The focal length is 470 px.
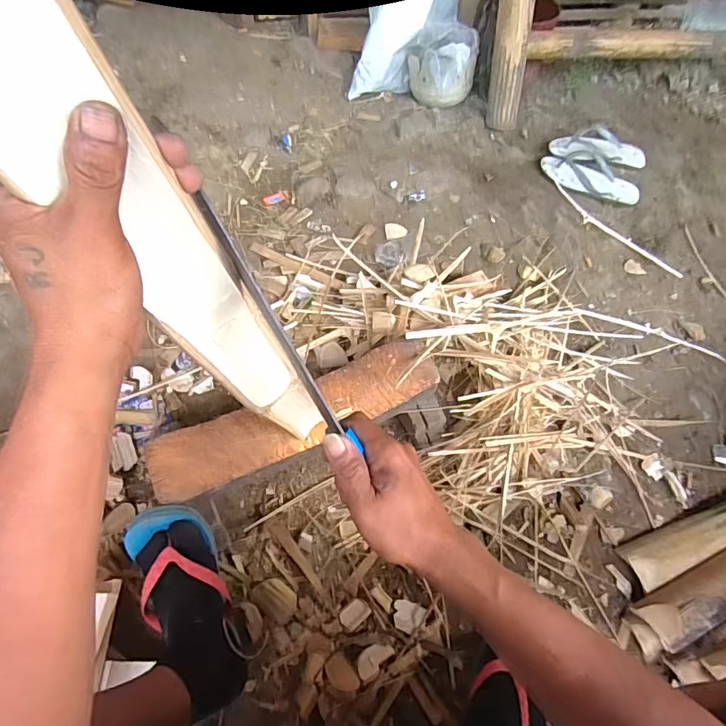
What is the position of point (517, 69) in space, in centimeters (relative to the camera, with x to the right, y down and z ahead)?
(38.9, -74.2, 119.7)

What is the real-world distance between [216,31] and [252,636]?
162.7 centimetres

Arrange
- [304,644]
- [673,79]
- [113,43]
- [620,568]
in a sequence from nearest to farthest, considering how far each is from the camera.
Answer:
[304,644] → [620,568] → [113,43] → [673,79]

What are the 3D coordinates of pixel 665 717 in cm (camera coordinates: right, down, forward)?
(18.0, 21.0, 28.2)

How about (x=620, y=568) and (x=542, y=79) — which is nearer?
(x=620, y=568)

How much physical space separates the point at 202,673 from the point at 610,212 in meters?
1.277

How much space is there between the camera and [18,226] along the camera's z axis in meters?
0.215

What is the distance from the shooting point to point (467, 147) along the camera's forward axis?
1.241 metres

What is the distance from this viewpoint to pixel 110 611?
57.2 cm

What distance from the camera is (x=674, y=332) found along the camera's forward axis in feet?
3.460

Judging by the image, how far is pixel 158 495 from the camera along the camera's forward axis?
61.9cm

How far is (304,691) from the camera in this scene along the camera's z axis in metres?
0.602

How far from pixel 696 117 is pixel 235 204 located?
1.387 m

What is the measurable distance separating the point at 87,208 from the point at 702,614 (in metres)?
0.888

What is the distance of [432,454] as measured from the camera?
29.35 inches

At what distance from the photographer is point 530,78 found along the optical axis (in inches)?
54.71

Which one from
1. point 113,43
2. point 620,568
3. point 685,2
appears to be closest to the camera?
point 620,568

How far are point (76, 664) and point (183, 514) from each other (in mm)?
416

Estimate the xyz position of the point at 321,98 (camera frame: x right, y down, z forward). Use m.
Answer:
(-0.116, -0.745, 1.335)

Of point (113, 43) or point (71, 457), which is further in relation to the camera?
point (113, 43)

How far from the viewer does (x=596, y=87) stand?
1453mm

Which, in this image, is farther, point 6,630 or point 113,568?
point 113,568

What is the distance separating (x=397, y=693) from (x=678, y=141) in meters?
1.574
